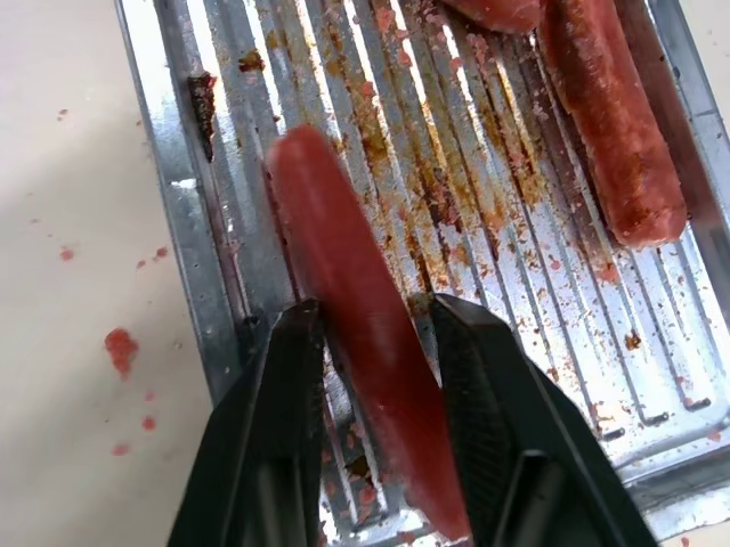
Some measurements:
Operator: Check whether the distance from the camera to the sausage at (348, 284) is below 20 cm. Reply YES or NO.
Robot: YES
